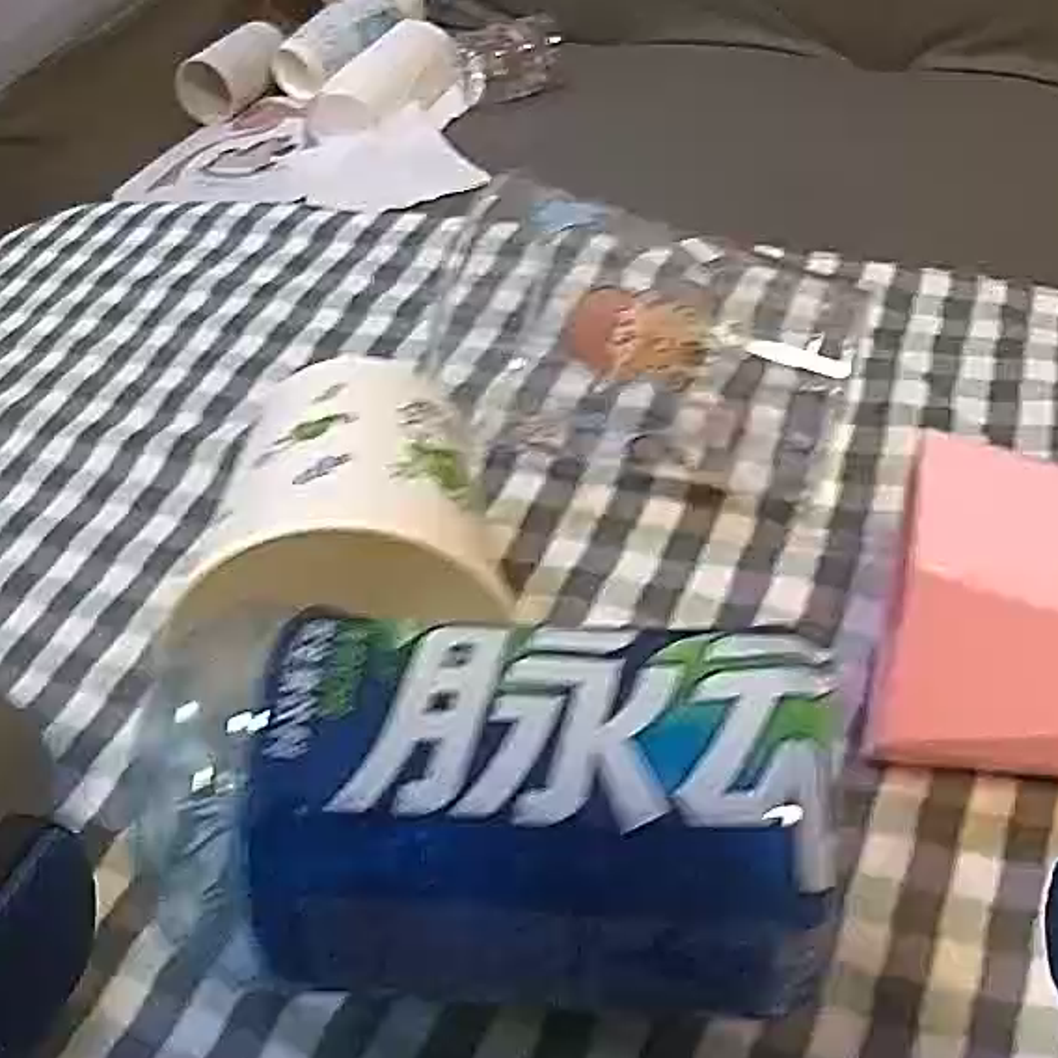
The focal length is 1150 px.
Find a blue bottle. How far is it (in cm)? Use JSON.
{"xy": [373, 807], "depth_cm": 16.3}
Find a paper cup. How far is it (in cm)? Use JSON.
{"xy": [228, 75], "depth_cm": 99.5}
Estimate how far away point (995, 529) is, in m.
0.20
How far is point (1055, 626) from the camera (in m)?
0.19
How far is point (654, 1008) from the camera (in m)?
0.17
